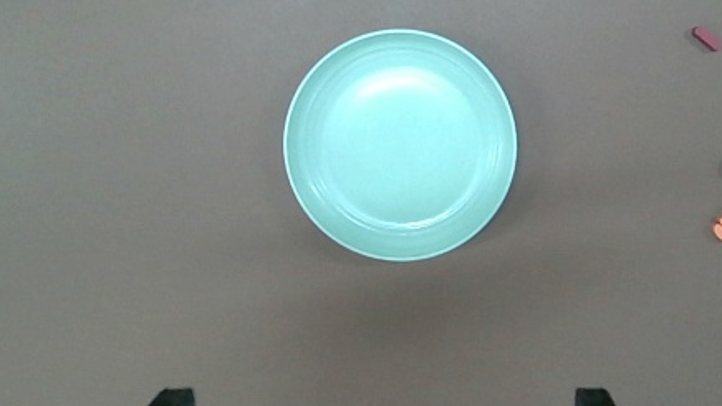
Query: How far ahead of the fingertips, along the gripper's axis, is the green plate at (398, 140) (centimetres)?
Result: Around 40.0 cm.
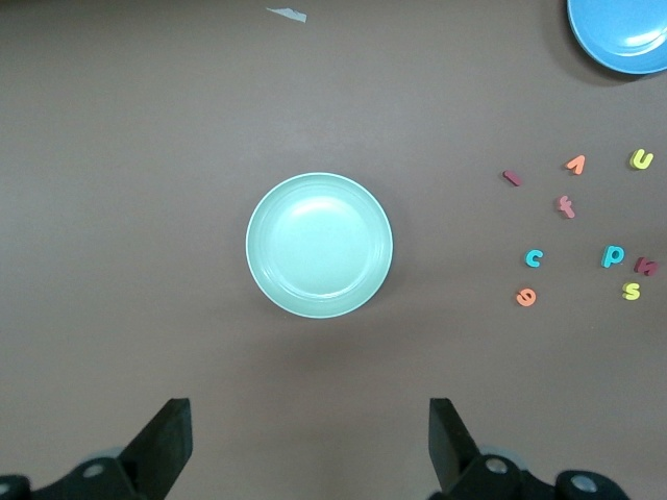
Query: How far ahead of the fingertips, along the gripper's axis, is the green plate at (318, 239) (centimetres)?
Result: Around 39.9 cm.
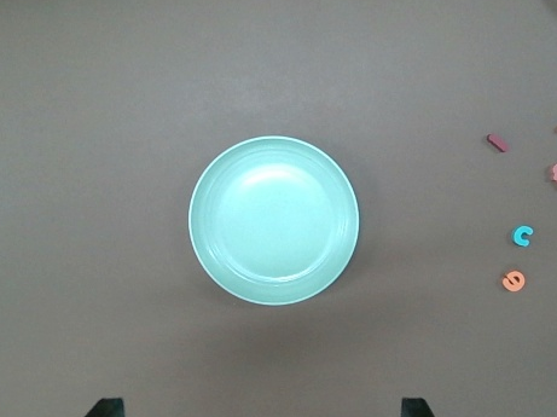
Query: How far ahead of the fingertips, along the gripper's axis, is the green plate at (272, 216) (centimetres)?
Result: Around 40.0 cm.
